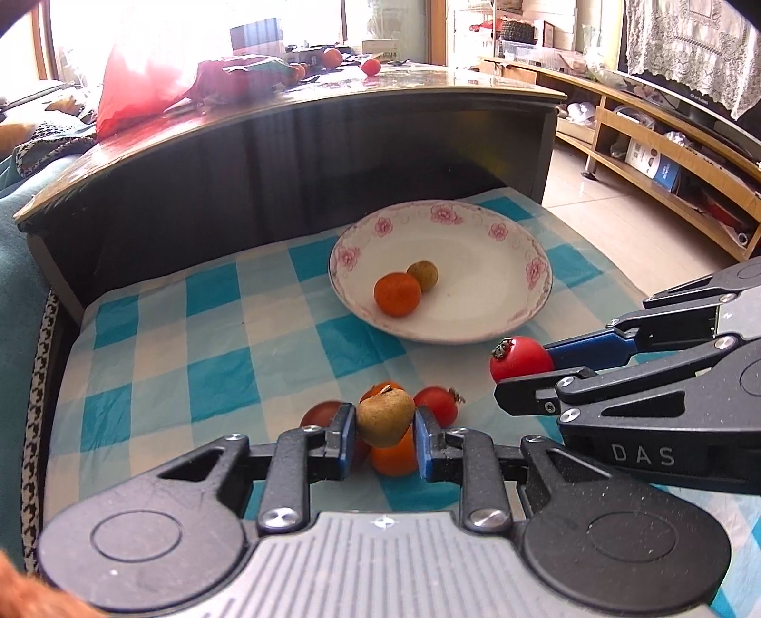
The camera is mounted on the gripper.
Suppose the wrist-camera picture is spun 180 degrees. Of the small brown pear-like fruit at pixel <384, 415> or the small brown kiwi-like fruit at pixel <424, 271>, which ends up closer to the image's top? The small brown pear-like fruit.
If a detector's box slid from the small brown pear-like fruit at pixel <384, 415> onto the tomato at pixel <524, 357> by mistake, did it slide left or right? Right.
